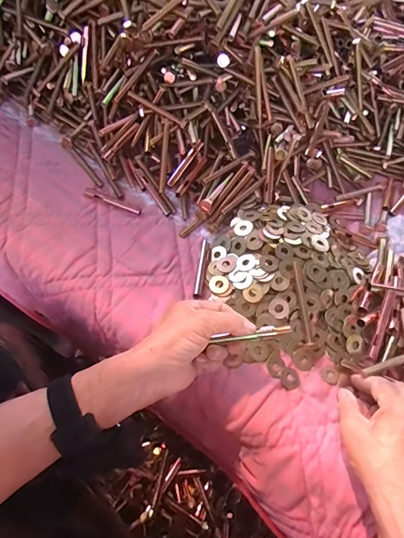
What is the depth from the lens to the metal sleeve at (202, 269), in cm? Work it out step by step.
Edge pixels: (207, 240), (196, 299)
Real size across the view ≈ 7.8 cm
Size in the image = sqrt((207 - 196)^2 + (299 - 240)^2) = 60 px
Focal length ≈ 350 px
Distance from the camera = focal length * real size / size in the image = 350 * 7.8 / 60 = 45.5 cm
